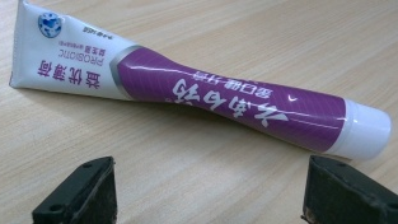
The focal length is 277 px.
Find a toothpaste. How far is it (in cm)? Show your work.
Pixel: (200, 101)
Edge pixels: (14, 42), (377, 153)
Size in the image = sqrt((377 - 14)^2 + (153 - 42)^2) = 380 px
Actual size ≈ 19.4 cm
Distance = focal length * actual size / size in the image = 277 * 19.4 / 380 = 14.1 cm
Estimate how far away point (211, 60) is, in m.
0.18
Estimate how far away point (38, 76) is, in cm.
14.7
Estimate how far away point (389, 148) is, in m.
0.16
